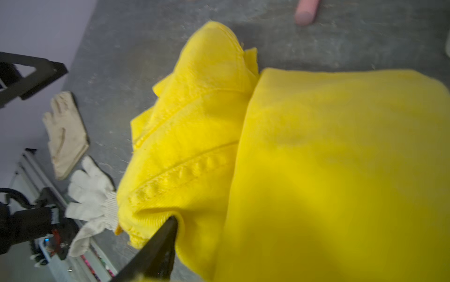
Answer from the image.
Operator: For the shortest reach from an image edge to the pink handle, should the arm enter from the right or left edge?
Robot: Right.
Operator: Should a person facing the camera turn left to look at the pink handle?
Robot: Yes.
